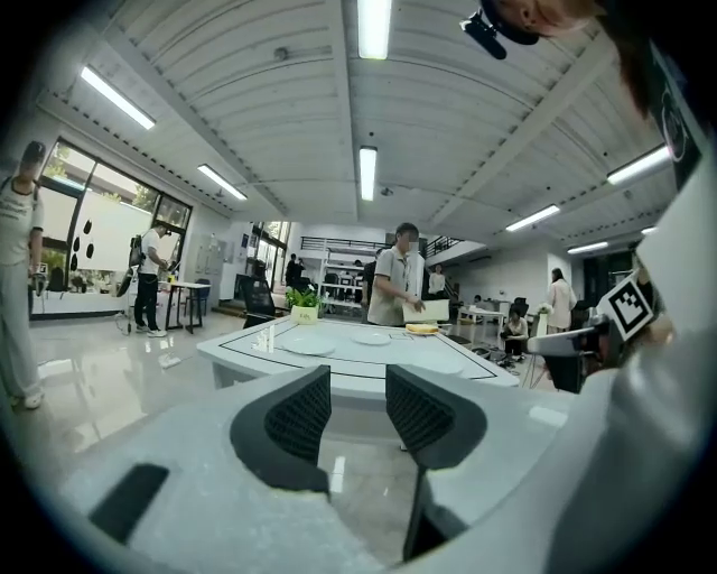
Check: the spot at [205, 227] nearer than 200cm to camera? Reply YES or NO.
NO
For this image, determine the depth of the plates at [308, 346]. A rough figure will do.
45cm.
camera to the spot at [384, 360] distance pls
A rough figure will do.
Its depth is about 42cm.
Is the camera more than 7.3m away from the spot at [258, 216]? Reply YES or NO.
NO
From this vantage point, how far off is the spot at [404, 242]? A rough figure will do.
135cm or so.
